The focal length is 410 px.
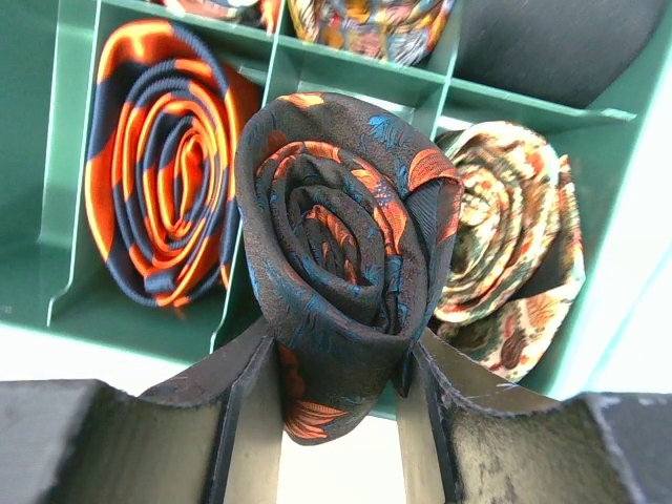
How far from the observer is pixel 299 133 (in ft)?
0.375

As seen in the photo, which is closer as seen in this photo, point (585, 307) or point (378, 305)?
point (378, 305)

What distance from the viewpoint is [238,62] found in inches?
6.51

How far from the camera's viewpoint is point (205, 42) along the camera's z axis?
0.150 m

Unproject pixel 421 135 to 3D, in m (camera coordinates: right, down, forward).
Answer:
(0.021, -0.034, 0.114)

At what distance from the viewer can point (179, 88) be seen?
150mm

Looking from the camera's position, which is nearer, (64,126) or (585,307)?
(585,307)

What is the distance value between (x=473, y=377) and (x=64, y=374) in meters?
0.247

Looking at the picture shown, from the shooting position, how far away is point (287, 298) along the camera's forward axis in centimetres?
9.9

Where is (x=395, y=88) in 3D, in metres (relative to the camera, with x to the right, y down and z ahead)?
(0.019, -0.064, 0.155)

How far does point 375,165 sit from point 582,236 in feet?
0.263

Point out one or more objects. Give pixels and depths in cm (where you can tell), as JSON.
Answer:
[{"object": "orange-striped coil", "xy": [168, 179], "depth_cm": 16.4}, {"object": "dark rolled tie", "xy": [336, 242]}, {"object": "tan coil", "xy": [515, 242], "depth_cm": 16.2}]

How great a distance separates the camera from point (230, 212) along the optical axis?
0.488ft

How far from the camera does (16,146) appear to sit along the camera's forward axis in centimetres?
19.1

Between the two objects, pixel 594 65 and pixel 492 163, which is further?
pixel 492 163

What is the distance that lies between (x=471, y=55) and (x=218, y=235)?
109 mm

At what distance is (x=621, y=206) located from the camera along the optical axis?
0.132 metres

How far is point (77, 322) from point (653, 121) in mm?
205
